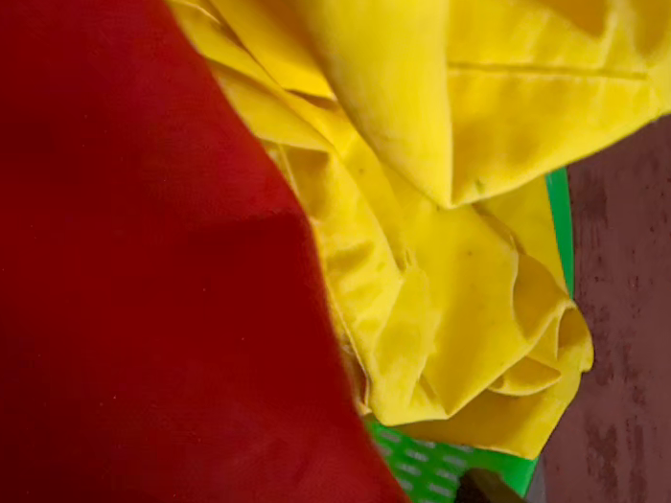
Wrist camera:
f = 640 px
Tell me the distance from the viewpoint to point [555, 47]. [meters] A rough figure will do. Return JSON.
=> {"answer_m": 0.18}
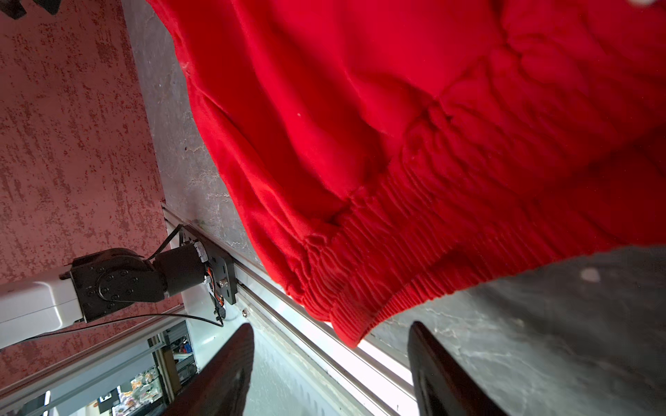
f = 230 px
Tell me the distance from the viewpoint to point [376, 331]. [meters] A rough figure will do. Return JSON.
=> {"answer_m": 0.15}
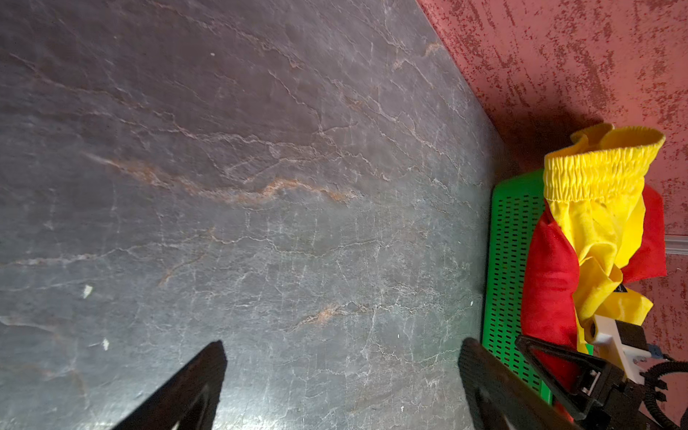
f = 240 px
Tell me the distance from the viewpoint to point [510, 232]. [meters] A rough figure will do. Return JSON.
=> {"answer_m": 0.38}
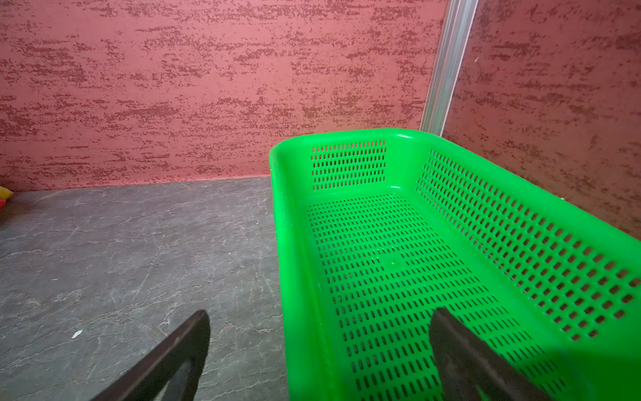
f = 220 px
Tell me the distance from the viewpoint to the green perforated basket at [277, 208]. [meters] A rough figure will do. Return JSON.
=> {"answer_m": 0.20}
